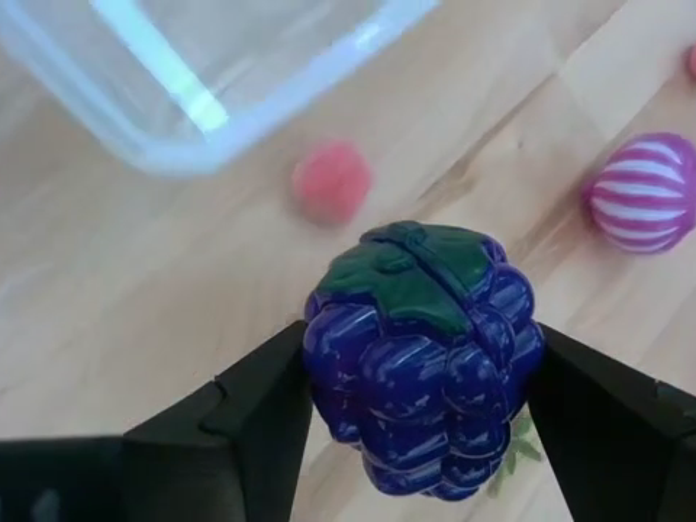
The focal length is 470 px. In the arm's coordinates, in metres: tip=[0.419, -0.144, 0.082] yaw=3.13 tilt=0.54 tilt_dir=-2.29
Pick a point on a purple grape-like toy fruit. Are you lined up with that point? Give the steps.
Purple grape-like toy fruit: pixel (421, 355)
Going straight down, the gripper lands at: (425, 346)
Offset right in the image ≈ -0.017 m
Offset up in the image ≈ 0.003 m
Image right, in the arm's axes = (cos(yaw), sin(yaw)) = (cos(3.13), sin(3.13)) = (-1.000, 0.012)
Image up, in the arm's axes = (-sin(yaw), cos(yaw)) = (-0.012, -1.000)
Move = offset right × image right + offset up × image up = -0.017 × (-1.000, 0.012) + 0.003 × (-0.012, -1.000) = (0.017, -0.003) m
Goal = tip + move = (0.419, -0.144) + (0.017, -0.003) = (0.436, -0.147) m
Distance to move = √(0.017² + (-0.003)²) = 0.017 m
Lined up (within 0.02 m)? 0.017 < 0.02, so yes
